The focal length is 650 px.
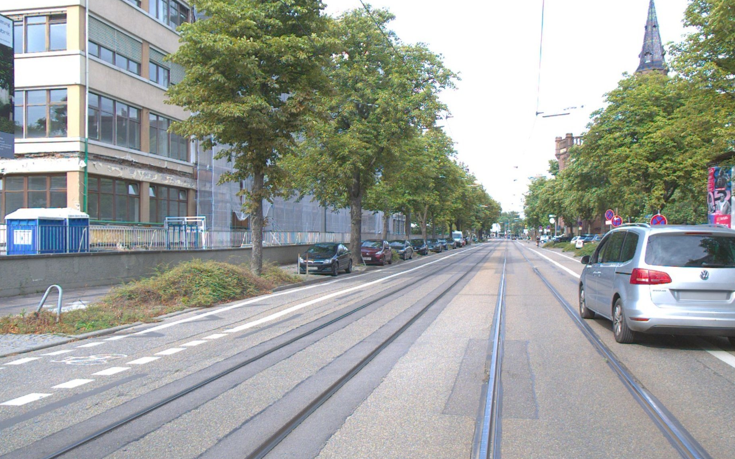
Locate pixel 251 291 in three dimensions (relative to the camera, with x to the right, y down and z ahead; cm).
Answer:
(-333, 171, 1870)

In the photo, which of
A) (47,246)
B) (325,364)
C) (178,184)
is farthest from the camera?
(178,184)

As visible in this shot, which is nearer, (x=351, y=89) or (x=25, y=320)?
(x=25, y=320)

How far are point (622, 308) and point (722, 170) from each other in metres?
16.9

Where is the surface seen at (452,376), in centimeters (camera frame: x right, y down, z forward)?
(94, 154, 710)

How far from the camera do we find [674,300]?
322 inches

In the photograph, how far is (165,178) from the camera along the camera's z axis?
4116 centimetres

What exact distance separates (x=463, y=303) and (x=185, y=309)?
21.0 feet

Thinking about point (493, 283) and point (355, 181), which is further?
point (355, 181)

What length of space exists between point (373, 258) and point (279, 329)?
27.0 metres

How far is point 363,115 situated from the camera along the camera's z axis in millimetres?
34756

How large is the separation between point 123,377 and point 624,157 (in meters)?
34.4

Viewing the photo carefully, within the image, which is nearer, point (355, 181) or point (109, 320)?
point (109, 320)

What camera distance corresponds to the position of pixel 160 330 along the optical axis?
39.1 feet

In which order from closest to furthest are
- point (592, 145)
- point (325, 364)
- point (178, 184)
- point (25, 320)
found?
point (325, 364), point (25, 320), point (592, 145), point (178, 184)

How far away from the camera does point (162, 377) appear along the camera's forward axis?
7391 mm

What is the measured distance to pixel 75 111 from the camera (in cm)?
3309

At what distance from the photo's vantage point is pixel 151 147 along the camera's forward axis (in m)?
42.2

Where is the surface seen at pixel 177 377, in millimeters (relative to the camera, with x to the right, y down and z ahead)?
(-2157, 1598, 7398)

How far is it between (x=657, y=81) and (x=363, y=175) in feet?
58.6

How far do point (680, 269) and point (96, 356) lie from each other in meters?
7.91

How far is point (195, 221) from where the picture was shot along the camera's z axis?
125 ft

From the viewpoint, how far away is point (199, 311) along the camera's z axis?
1514 cm
